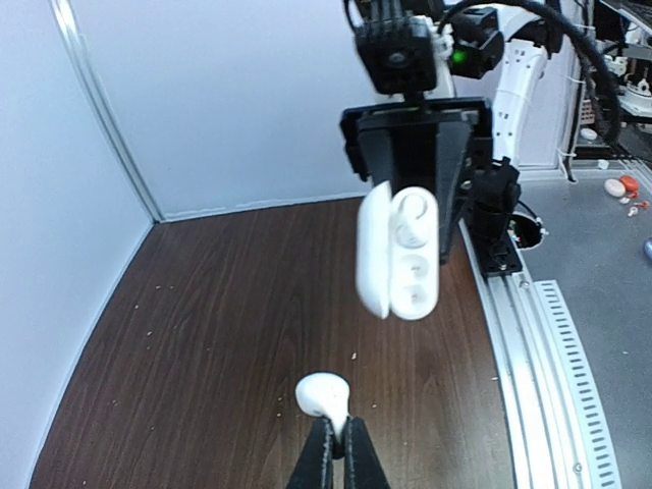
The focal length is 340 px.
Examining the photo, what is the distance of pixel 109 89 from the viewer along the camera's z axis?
1.976 feet

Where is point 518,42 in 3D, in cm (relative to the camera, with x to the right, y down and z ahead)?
(26.7, -31.0, 38.5)

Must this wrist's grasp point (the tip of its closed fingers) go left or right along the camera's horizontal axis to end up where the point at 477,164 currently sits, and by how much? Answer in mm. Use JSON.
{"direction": "right", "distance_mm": 95}

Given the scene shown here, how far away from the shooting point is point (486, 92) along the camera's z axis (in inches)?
21.84

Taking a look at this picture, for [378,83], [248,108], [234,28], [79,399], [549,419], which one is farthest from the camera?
[248,108]

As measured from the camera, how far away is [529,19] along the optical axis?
12.77 inches

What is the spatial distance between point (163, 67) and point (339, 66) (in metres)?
0.365

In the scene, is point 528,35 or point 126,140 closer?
point 528,35

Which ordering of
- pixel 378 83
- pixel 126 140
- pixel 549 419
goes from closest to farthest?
pixel 378 83 → pixel 549 419 → pixel 126 140

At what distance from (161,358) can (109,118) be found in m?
0.564

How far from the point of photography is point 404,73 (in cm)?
15.2

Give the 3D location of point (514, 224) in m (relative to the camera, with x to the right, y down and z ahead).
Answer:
(0.321, -0.054, 0.554)

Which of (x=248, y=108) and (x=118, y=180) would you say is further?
(x=118, y=180)

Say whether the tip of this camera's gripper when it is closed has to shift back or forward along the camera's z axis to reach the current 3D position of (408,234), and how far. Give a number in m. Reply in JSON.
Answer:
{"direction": "forward", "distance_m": 0.070}

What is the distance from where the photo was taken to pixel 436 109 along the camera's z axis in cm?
19.6

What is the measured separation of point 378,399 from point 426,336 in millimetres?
108

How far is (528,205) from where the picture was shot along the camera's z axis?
1.920 feet

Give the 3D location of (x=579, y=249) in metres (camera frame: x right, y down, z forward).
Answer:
(0.416, -0.010, 0.483)

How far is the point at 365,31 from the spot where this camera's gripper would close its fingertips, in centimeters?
15.6

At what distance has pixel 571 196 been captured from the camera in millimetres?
581

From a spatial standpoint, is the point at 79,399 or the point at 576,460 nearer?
the point at 576,460

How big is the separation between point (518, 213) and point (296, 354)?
18.03 inches

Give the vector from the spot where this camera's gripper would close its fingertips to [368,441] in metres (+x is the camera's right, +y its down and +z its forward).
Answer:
(0.007, -0.006, -0.016)

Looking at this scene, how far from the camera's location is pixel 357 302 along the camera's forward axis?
1.653ft

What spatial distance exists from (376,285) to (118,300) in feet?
2.143

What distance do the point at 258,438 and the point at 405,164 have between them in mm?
353

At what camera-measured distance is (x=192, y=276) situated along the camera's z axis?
0.614 metres
